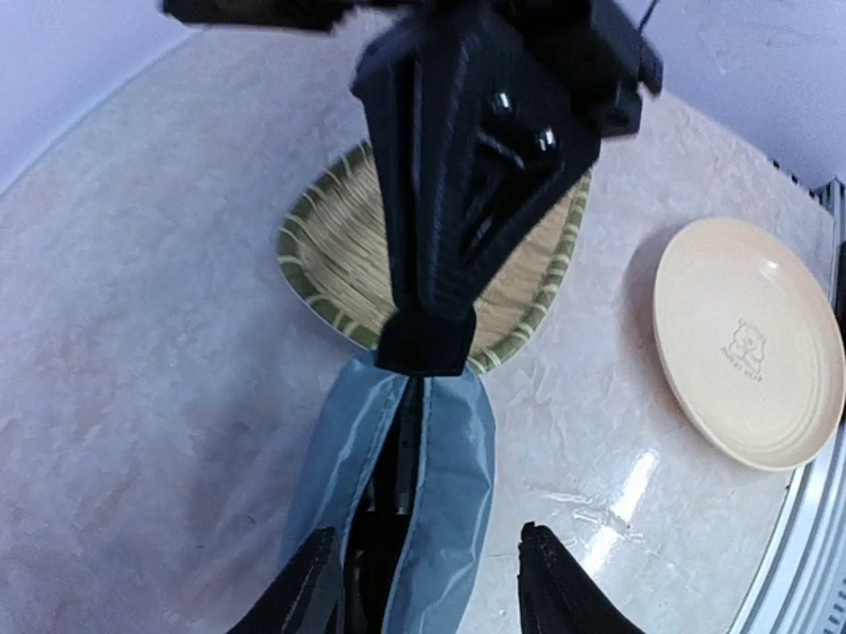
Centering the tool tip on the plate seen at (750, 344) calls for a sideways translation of 24.9 centimetres to the right.
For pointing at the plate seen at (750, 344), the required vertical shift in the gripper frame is down.
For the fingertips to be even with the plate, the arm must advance 19.5 centimetres.
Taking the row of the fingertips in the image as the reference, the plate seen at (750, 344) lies above it.
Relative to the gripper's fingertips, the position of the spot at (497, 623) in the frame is lower.
